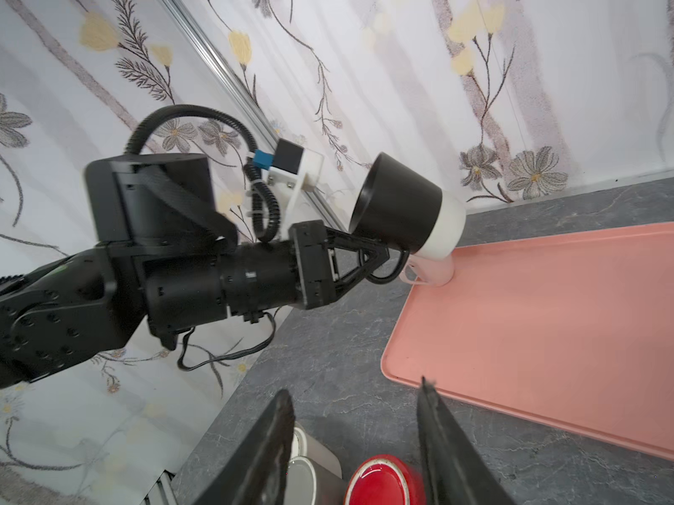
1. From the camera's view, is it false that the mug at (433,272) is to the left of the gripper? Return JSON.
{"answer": "yes"}
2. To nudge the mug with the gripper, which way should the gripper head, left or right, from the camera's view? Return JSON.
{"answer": "right"}
